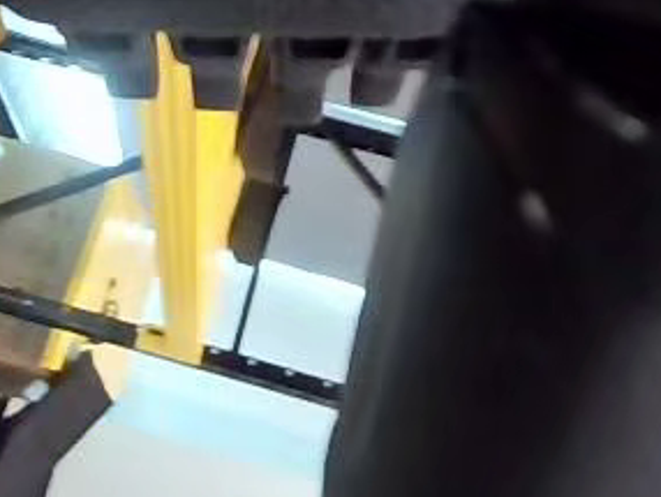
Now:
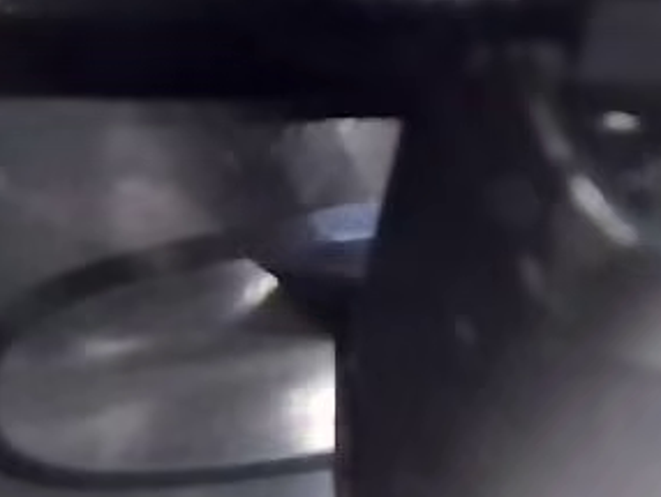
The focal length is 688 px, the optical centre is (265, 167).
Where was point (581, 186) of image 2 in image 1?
moved
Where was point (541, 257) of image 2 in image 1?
on the gripper
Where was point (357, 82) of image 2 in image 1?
moved
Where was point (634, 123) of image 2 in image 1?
moved
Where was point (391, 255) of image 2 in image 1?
moved
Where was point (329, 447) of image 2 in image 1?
out of view
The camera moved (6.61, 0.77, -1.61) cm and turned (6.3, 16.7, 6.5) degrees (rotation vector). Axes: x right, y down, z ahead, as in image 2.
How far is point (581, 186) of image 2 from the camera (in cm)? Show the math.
In image 1: it moved, so can't triangulate
Estimated depth ≈ 4.8 cm
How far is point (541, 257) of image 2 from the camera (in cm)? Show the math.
In image 1: it moves with the camera, so can't triangulate
Estimated depth ≈ 5.1 cm
